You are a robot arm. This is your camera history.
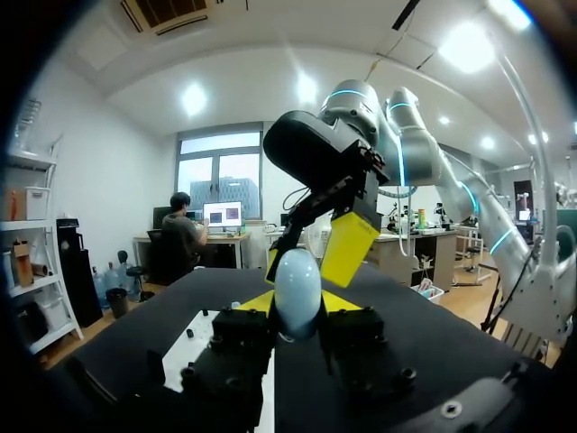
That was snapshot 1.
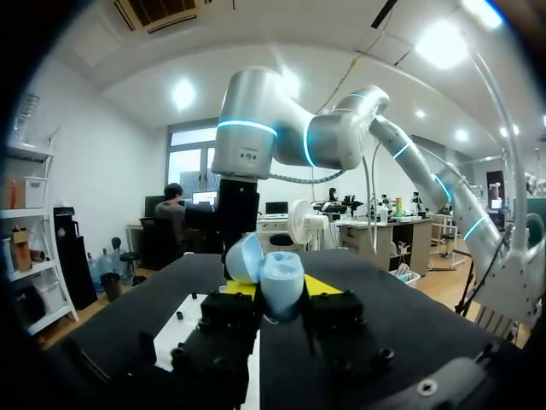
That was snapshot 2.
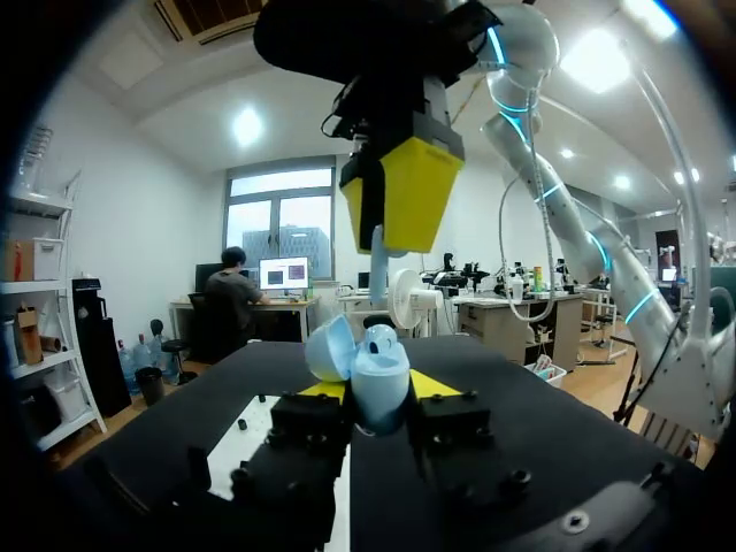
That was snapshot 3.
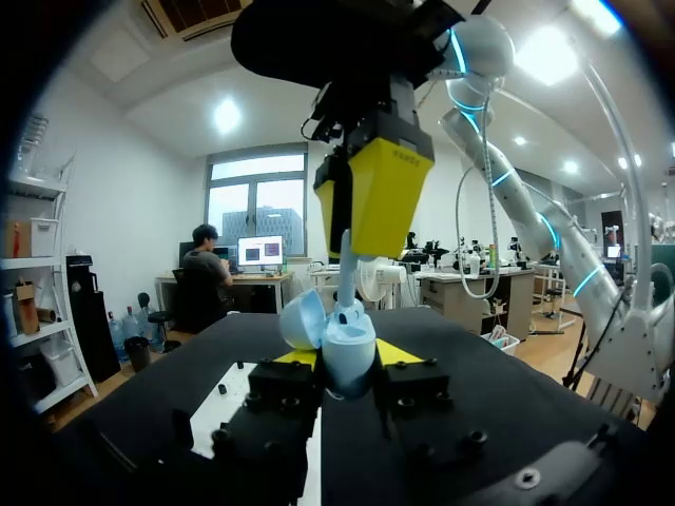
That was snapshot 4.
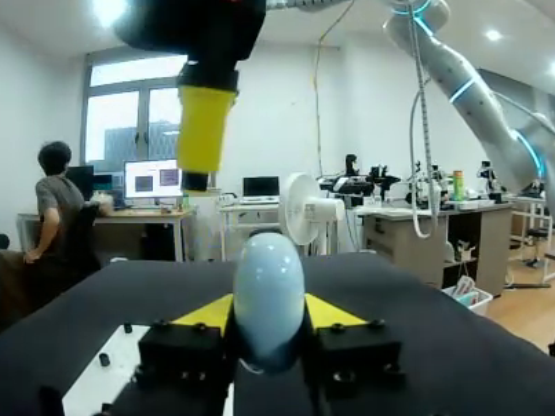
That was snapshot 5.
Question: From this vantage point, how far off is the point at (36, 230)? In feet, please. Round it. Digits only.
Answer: 6

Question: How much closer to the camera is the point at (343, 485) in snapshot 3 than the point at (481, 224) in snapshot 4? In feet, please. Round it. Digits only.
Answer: 9

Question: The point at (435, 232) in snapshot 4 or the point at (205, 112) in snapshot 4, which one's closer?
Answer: point at (205, 112) in snapshot 4

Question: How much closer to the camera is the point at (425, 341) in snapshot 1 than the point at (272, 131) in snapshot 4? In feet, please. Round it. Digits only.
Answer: 7

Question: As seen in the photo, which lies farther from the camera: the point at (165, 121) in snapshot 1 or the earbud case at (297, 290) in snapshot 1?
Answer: point at (165, 121) in snapshot 1

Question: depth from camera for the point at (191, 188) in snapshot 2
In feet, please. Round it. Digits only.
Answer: 9

